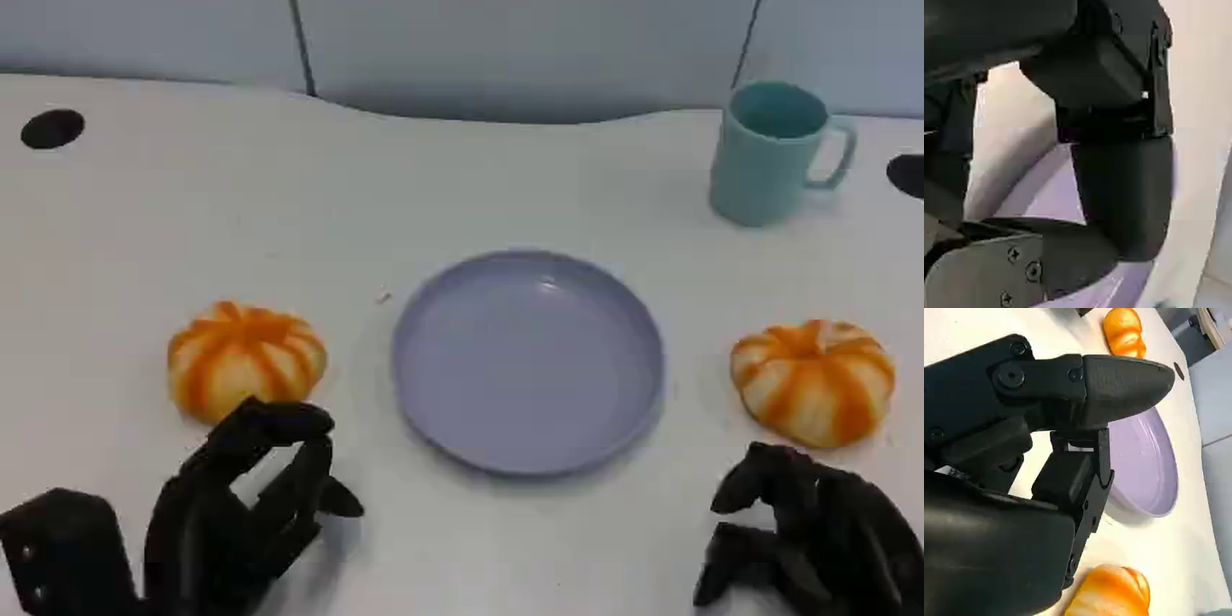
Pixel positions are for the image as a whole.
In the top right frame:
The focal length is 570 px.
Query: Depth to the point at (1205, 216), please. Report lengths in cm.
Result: 56.4
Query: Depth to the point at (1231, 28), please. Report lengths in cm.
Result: 43.1
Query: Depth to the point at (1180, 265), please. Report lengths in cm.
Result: 55.9
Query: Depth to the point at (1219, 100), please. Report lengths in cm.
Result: 47.0
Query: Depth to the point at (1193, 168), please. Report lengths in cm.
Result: 47.7
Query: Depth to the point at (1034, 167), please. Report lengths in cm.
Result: 25.7
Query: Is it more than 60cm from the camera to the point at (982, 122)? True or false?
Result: false
